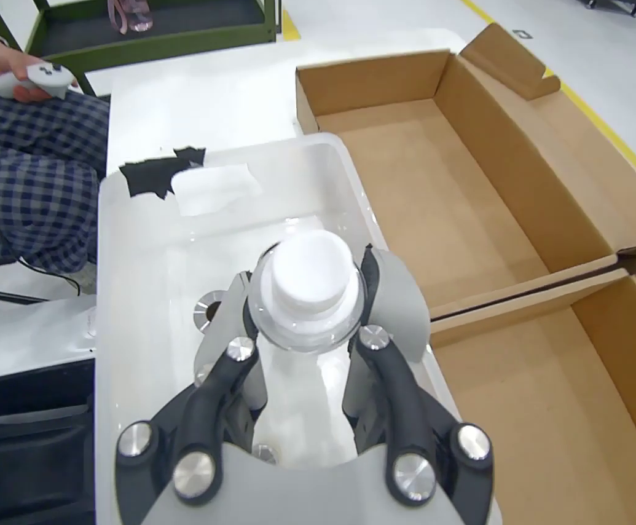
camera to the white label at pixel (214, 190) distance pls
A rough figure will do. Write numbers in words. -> twenty-seven centimetres
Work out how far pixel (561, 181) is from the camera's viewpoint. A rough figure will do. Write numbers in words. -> twenty-eight centimetres
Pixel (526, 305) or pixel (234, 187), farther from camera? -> pixel (234, 187)
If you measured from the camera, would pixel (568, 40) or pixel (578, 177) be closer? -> pixel (578, 177)
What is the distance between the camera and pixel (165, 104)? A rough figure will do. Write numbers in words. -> forty-two centimetres
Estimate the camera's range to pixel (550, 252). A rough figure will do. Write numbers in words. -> thirty centimetres
